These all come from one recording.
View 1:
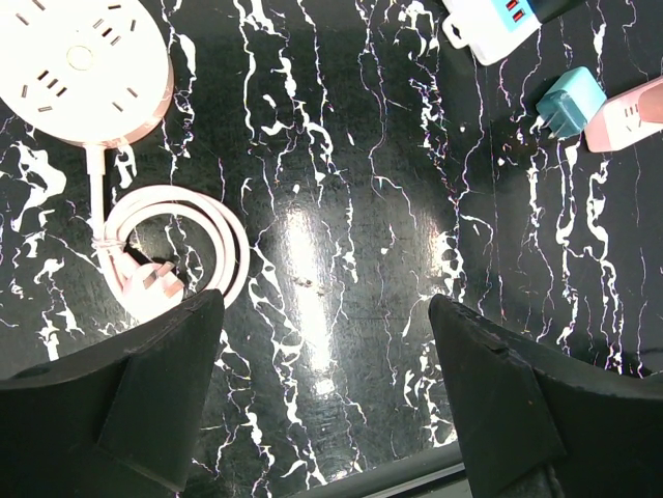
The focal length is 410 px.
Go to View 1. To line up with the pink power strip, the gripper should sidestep right.
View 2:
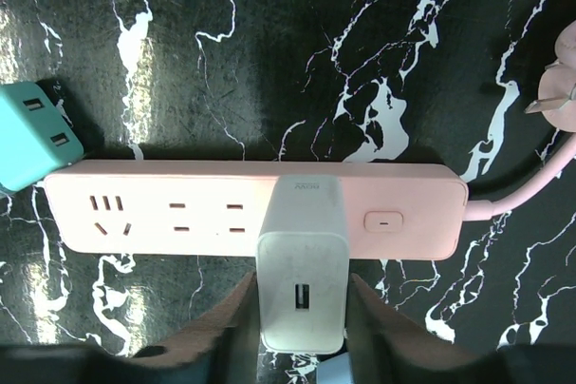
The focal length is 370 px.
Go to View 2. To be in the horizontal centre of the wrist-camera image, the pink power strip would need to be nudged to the right.
